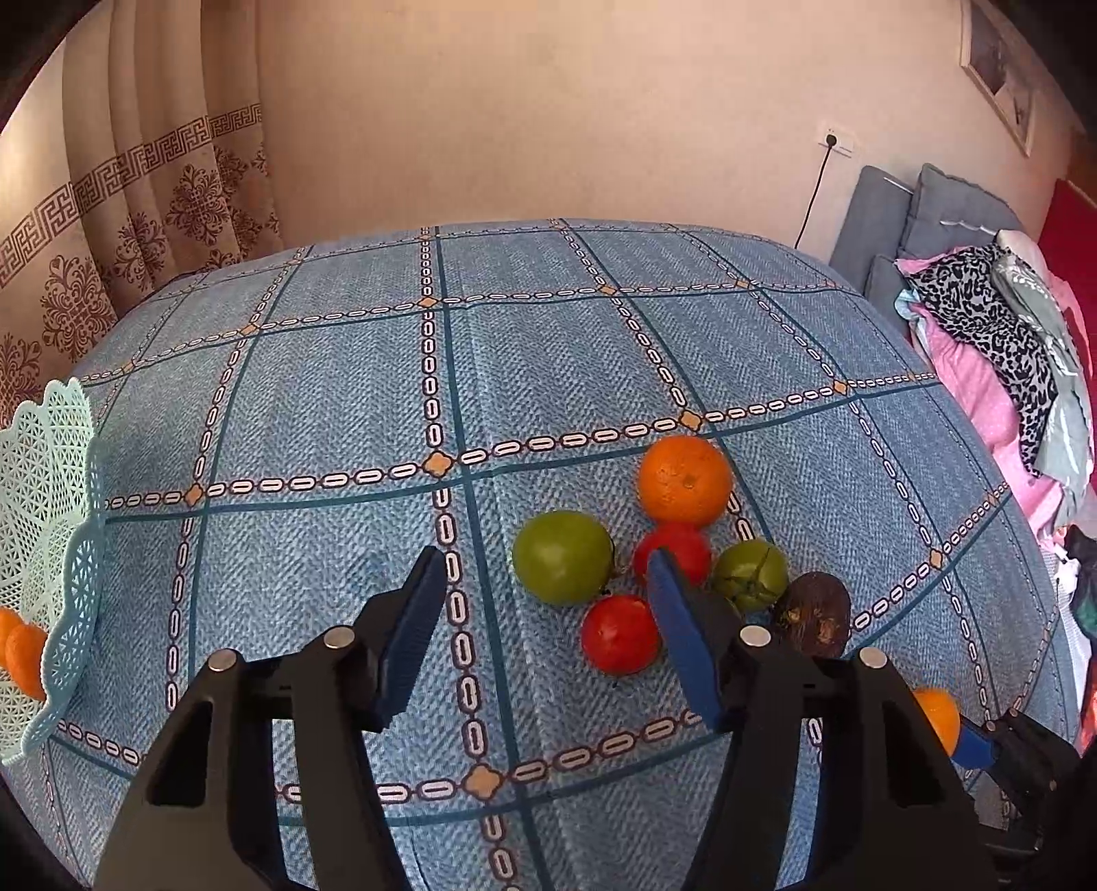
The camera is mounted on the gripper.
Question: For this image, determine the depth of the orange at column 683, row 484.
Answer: 0.15 m.

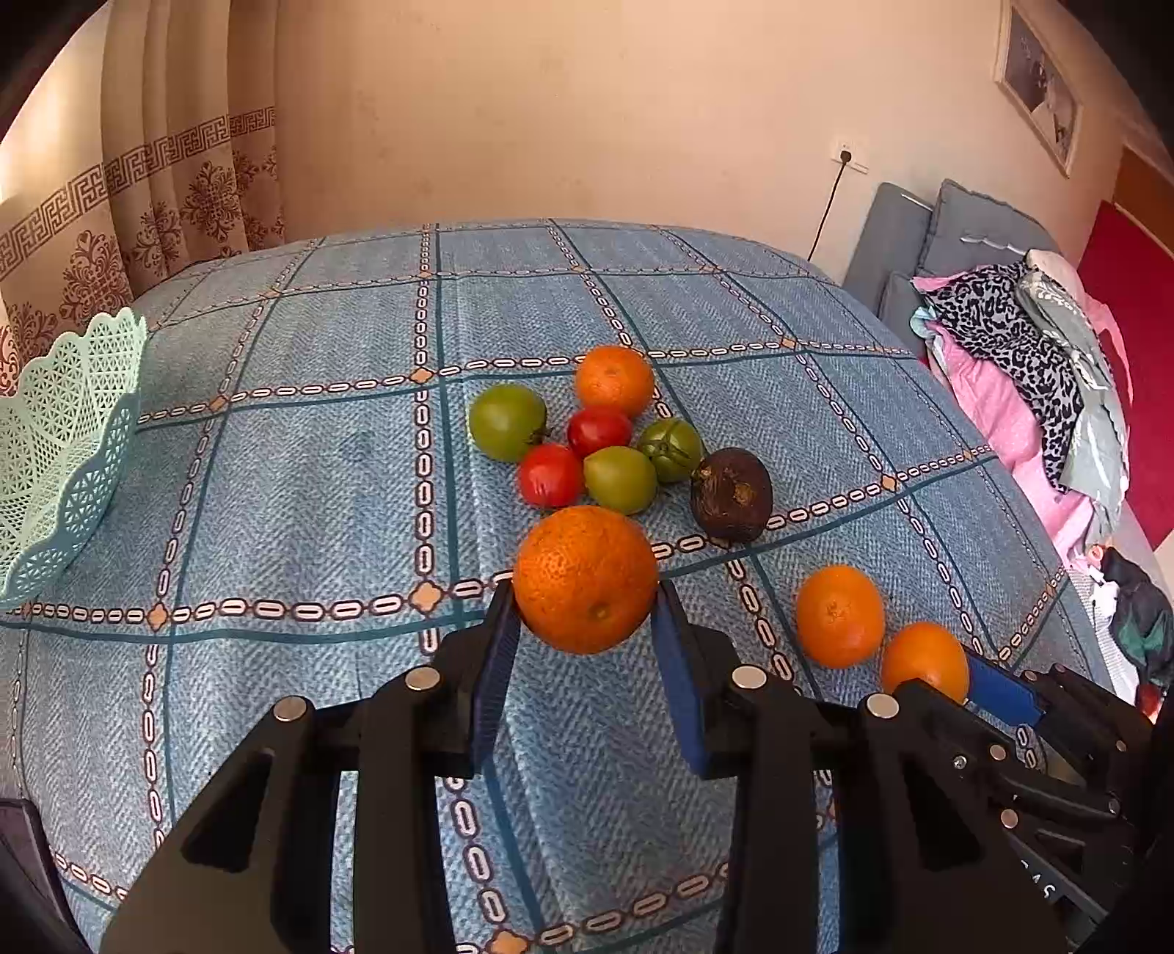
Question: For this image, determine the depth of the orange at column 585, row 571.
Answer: 0.10 m.

